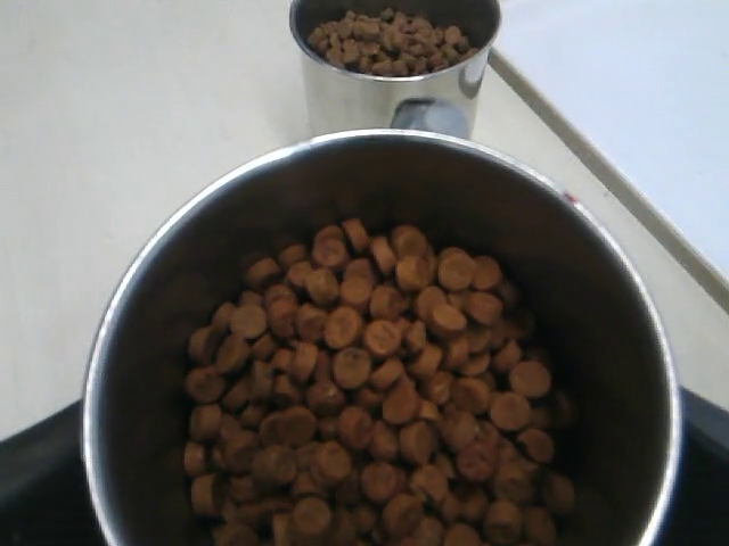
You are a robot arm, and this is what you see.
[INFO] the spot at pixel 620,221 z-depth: 0.270 m
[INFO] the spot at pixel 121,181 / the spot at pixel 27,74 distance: 0.111 m
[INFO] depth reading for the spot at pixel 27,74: 0.330 m
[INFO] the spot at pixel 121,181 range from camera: 0.282 m
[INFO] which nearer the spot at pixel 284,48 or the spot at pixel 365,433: the spot at pixel 365,433
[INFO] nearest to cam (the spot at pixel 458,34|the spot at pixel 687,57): the spot at pixel 458,34
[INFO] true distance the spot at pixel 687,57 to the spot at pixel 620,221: 0.142 m
